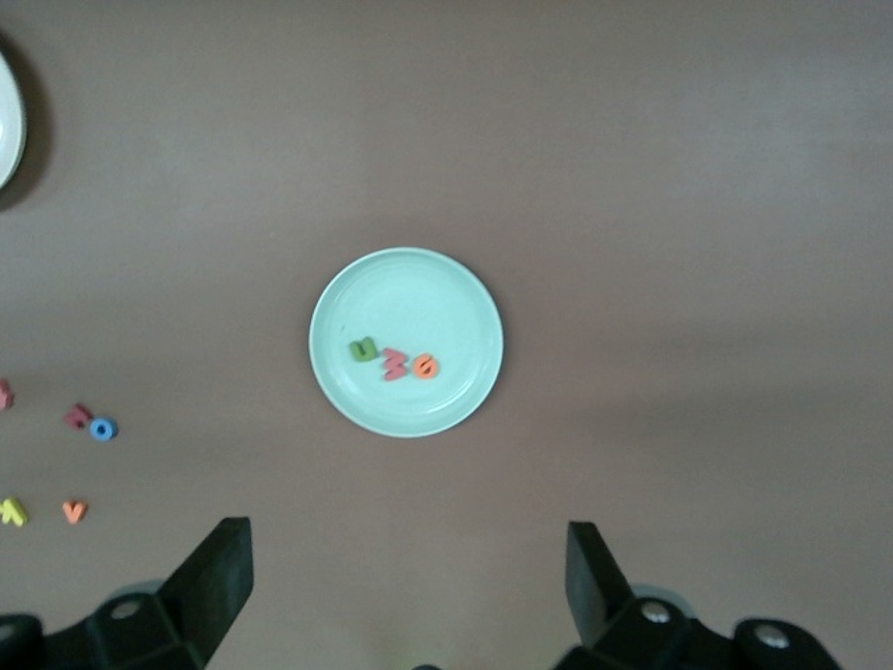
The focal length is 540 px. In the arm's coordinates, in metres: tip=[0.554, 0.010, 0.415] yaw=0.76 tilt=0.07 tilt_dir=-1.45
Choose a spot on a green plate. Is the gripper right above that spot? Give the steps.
Green plate: at (406, 286)
Going straight down, the gripper lands at: (452, 326)
Offset right in the image ≈ -0.047 m
Offset up in the image ≈ 0.042 m
Image right, in the arm's axes = (cos(yaw), sin(yaw)) = (cos(0.76), sin(0.76)) = (0.725, 0.689)
Image up, in the arm's axes = (-sin(yaw), cos(yaw)) = (-0.689, 0.725)
Move = offset right × image right + offset up × image up = -0.047 × (0.725, 0.689) + 0.042 × (-0.689, 0.725) = (-0.063, -0.002) m
New position = tip + move = (0.554, 0.010) + (-0.063, -0.002) = (0.491, 0.008) m
Length of the move = √((-0.063)² + (-0.002)²) = 0.063 m
Lined up (within 0.02 m)? 0.063 ≥ 0.02, so no
